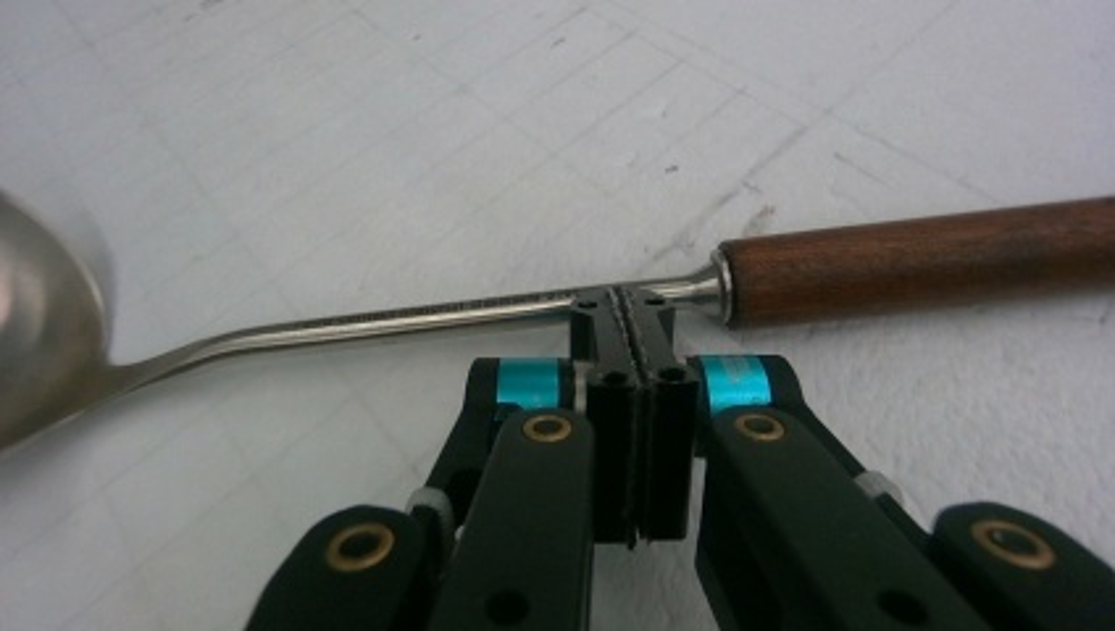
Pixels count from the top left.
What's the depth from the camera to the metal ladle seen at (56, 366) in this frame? About 12.2 centimeters.
